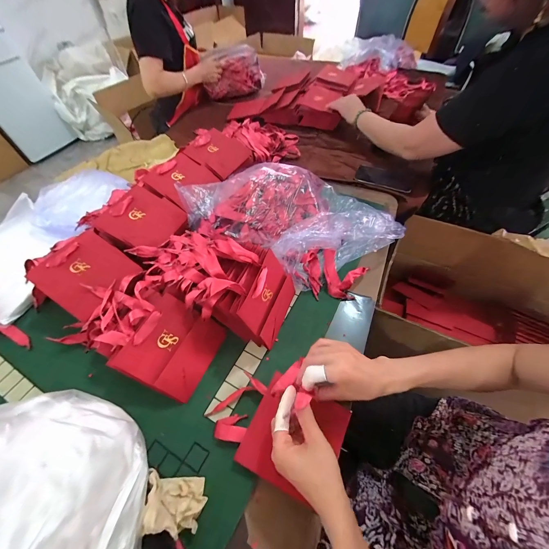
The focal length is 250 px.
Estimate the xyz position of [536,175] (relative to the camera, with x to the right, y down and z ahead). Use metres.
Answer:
(0.722, -0.273, 0.698)

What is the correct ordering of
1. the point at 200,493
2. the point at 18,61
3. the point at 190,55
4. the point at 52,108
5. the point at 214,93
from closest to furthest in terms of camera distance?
the point at 200,493 → the point at 190,55 → the point at 214,93 → the point at 18,61 → the point at 52,108

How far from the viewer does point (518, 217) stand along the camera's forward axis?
0.771m

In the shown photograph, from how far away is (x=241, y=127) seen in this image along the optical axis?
856 millimetres

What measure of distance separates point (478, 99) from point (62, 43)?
271.2 cm

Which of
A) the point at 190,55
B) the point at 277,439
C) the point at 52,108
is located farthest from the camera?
the point at 52,108

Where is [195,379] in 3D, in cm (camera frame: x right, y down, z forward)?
(-13.7, 18.2, 44.0)

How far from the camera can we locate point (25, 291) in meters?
0.543

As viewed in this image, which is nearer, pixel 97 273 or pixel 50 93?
pixel 97 273

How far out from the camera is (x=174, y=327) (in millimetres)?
451

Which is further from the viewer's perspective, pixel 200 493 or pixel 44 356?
pixel 44 356

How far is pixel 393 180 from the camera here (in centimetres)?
81.9

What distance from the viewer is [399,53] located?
112.0cm

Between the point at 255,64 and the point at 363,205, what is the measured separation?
900mm

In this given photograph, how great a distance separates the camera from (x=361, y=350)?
0.497 meters

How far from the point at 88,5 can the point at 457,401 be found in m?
2.836

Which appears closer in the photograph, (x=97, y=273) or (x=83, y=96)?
(x=97, y=273)

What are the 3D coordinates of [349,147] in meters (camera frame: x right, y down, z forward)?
(0.243, -0.414, 0.827)

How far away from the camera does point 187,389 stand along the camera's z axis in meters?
0.431

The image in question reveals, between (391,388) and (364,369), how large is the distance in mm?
46

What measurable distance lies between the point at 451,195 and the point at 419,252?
19.8cm

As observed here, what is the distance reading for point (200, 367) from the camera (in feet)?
1.474

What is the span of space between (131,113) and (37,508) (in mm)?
1616
